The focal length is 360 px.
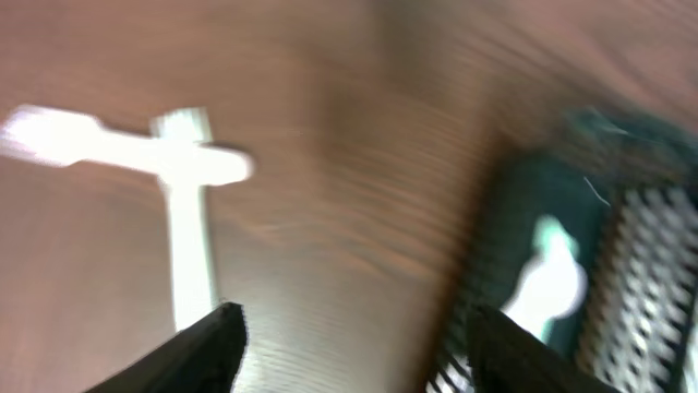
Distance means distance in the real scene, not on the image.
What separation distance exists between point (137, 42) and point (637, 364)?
0.41 metres

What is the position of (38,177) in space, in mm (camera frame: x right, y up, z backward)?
(-221, 14, -247)

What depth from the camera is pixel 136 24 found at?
0.26 meters

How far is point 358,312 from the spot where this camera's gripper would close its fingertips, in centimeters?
18.3

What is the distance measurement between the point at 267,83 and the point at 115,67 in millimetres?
111

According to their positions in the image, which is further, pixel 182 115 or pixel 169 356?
pixel 182 115

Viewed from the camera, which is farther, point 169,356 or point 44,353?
point 44,353

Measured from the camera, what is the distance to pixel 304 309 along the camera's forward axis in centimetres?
26.5

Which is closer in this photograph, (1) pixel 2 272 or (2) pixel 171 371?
(2) pixel 171 371

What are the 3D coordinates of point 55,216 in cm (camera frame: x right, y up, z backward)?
(-21.0, -1.4, -24.8)

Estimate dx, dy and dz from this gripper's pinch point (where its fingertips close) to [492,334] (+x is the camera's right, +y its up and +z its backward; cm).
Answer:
(3.2, 0.4, 1.8)

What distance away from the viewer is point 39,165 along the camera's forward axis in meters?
0.25

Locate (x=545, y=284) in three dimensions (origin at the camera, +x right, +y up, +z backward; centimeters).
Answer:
(15.4, -6.9, -28.0)

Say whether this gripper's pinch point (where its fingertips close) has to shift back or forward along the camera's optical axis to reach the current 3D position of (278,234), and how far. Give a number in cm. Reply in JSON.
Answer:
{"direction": "forward", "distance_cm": 17.0}

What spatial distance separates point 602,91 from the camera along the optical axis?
30.4 cm

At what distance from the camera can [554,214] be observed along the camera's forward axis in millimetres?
286

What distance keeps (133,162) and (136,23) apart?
4.09 inches

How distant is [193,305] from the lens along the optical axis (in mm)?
253

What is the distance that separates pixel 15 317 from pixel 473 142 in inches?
14.06

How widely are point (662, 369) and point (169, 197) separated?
340 mm

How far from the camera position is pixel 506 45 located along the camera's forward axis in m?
0.29

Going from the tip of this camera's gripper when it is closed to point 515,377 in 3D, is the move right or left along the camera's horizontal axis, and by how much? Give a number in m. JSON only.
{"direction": "right", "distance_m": 0.032}

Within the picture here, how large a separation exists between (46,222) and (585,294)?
407mm

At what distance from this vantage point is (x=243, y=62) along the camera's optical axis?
0.880ft

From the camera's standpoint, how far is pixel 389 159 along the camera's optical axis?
278 mm
